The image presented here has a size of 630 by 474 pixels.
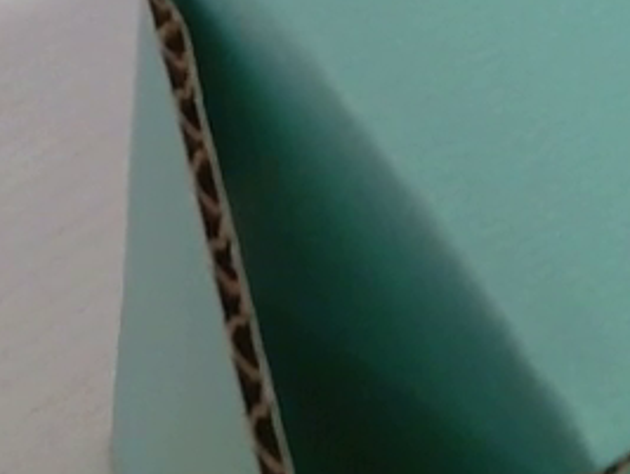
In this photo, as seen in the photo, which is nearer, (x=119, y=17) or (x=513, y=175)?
(x=513, y=175)

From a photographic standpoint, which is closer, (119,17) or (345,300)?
(345,300)

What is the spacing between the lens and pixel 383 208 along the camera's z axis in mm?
64

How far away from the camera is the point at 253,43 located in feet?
0.23

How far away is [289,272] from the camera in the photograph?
0.08m

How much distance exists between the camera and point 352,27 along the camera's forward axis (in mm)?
68

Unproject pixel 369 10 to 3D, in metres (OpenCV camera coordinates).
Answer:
(0.004, -0.017, 0.069)

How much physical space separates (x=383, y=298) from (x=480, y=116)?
0.049 ft

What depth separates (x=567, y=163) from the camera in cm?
6.5

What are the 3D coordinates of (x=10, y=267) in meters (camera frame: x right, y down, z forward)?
(-0.050, 0.005, 0.150)

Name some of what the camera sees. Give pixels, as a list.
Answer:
- box (605, 67)

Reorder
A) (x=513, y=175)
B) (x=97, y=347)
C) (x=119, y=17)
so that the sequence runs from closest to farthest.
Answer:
(x=513, y=175), (x=97, y=347), (x=119, y=17)

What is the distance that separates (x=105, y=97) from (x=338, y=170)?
10.9 centimetres

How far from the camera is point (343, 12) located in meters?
0.07

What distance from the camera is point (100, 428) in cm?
14.3

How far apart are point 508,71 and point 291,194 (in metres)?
0.02

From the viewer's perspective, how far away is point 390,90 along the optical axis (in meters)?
0.07
